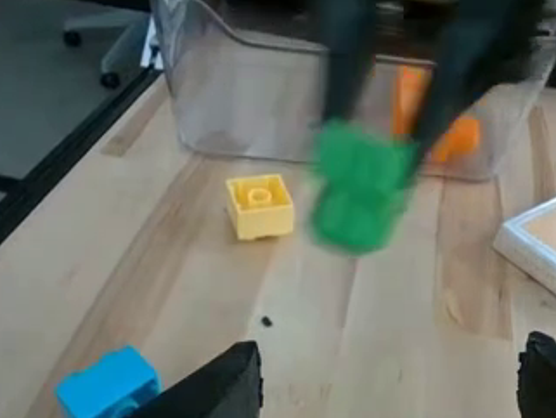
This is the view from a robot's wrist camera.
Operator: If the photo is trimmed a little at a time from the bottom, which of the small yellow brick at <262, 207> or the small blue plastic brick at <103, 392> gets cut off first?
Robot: the small blue plastic brick
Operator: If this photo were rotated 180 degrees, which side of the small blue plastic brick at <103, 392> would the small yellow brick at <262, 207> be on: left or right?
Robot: left
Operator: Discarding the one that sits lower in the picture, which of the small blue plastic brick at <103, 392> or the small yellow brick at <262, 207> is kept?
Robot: the small yellow brick
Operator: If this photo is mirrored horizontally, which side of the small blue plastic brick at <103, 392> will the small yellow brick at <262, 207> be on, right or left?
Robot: left
